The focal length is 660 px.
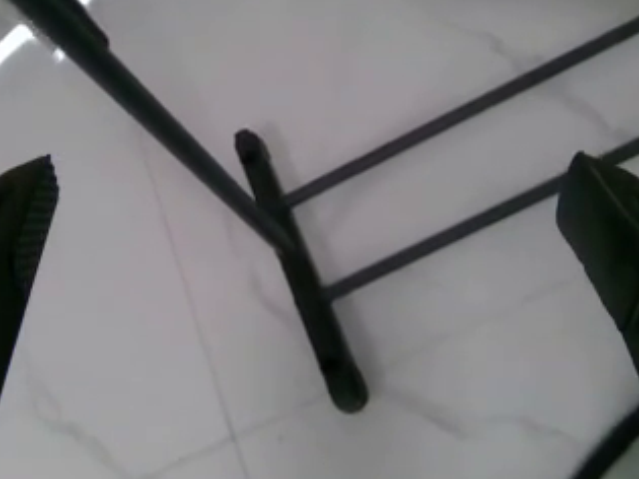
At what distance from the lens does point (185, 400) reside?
0.834 metres

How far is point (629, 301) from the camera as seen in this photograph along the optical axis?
0.185 meters

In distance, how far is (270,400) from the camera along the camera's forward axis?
80.6cm

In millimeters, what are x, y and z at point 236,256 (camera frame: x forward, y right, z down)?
(884, -113, 22)

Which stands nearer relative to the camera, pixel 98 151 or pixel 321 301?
pixel 321 301

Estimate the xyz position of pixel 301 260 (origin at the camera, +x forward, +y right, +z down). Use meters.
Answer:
(0.827, -0.024, 0.025)

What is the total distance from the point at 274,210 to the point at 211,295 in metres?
0.140

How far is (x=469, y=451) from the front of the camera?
73.3cm

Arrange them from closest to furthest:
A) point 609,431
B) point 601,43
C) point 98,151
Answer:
1. point 609,431
2. point 601,43
3. point 98,151

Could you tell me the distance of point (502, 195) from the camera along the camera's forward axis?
32.11 inches

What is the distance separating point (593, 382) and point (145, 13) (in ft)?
2.857

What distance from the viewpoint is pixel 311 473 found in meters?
0.768

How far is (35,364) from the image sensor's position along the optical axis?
909 millimetres

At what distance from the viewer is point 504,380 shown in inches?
29.45

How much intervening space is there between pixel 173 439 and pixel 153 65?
579 mm

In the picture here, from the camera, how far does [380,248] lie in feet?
2.733

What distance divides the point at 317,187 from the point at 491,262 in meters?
0.240

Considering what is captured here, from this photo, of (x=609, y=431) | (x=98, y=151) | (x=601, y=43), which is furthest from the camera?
(x=98, y=151)

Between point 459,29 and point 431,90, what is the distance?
0.101m

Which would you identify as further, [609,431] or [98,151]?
[98,151]

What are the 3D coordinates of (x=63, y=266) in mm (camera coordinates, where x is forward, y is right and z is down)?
(952, -379, 41)

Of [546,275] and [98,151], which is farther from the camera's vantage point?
[98,151]

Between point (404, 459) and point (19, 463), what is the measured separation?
1.669 ft
